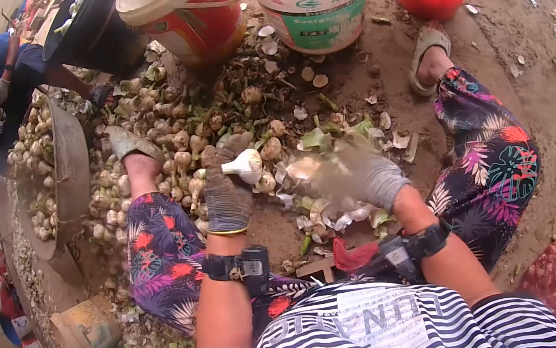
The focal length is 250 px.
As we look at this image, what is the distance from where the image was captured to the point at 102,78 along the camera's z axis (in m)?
0.91

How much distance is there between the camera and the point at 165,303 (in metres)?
0.40

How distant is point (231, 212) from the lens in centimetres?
34.9

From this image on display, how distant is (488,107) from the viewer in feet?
0.95

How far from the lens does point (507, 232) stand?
234 millimetres

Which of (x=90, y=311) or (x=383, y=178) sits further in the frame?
(x=90, y=311)

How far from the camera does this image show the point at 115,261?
84.0cm

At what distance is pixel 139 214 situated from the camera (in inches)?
21.32

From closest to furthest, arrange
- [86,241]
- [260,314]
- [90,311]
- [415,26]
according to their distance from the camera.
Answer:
1. [260,314]
2. [415,26]
3. [90,311]
4. [86,241]

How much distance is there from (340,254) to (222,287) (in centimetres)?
36.8

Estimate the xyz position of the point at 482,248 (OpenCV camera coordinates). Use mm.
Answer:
(290, 104, 258)

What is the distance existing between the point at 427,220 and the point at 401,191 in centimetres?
5.3

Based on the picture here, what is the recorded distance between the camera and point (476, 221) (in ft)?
0.87

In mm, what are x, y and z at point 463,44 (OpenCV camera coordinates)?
(553, -419, 537)

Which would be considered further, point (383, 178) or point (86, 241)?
point (86, 241)

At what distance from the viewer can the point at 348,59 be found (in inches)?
25.23

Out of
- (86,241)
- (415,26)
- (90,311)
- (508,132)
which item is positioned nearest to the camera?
(508,132)

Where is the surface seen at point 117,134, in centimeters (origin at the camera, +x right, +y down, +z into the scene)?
(-49.7, -12.6, 65.0)

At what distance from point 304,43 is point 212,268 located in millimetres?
558

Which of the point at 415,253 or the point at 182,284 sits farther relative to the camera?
the point at 182,284

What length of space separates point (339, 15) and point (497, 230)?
1.681 feet

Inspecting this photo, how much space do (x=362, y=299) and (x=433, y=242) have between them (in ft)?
0.39

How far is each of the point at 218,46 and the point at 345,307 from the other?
713 millimetres
